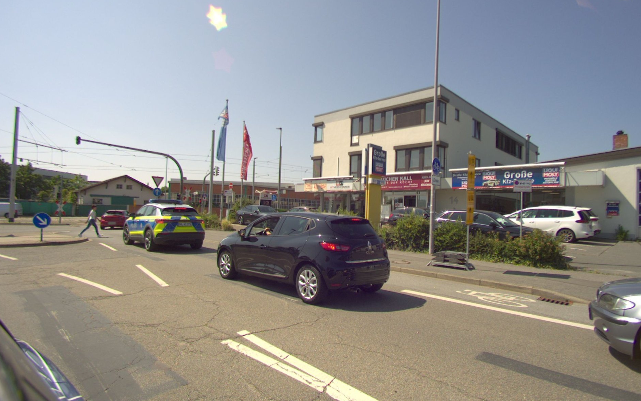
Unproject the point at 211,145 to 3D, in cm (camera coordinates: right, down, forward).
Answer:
(-958, -467, 2962)

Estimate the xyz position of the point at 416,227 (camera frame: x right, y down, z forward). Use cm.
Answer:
(337, 91, 1196)

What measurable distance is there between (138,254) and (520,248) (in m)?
11.7

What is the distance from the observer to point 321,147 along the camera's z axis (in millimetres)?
34936

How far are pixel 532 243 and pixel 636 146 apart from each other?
1406 centimetres

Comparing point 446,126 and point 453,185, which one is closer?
point 453,185

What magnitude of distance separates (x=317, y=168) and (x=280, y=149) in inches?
184

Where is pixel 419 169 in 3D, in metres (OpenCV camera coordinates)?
(7.86, -2.38, 27.05)

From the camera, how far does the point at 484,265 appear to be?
9832 millimetres

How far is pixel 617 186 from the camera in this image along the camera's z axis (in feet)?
61.4

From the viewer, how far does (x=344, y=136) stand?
107 feet

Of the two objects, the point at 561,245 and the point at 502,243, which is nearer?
the point at 561,245

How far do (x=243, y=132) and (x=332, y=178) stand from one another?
10.3 m

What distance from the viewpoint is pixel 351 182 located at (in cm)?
2866

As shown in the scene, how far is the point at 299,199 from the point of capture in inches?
2544

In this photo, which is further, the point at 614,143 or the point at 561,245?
the point at 614,143

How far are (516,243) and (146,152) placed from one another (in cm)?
2845

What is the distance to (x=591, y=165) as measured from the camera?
64.1 feet

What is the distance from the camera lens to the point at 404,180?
25115 millimetres

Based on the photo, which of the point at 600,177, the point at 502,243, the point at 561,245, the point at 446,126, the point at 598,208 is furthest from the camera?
the point at 446,126

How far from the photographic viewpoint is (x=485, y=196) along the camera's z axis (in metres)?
30.5

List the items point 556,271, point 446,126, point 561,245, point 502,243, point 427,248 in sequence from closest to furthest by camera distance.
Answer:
point 556,271
point 561,245
point 502,243
point 427,248
point 446,126

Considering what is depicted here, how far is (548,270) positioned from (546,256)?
0.42m
